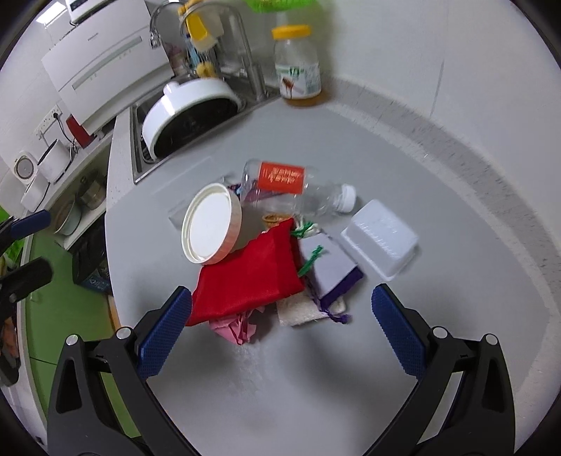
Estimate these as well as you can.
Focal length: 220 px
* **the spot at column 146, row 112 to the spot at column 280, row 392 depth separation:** 60.0 centimetres
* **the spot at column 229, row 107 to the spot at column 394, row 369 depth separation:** 26.0 centimetres
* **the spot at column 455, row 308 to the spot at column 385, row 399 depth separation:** 2.7 centimetres
